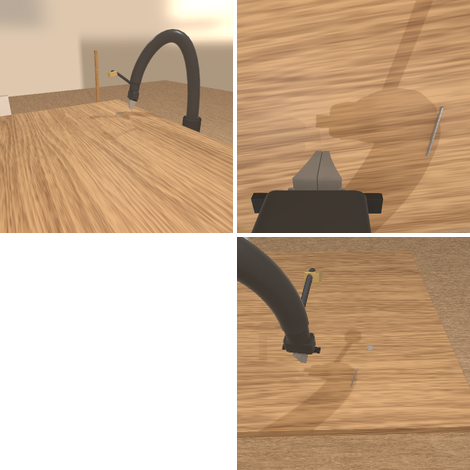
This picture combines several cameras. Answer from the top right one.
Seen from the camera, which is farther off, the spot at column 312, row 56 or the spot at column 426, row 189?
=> the spot at column 426, row 189
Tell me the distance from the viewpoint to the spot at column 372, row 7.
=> 8.2 inches
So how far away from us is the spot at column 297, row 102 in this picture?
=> 9.1 inches
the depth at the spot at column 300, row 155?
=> 9.8 inches
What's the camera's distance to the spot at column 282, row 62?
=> 8.6 inches
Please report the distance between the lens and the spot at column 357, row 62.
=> 8.7 inches
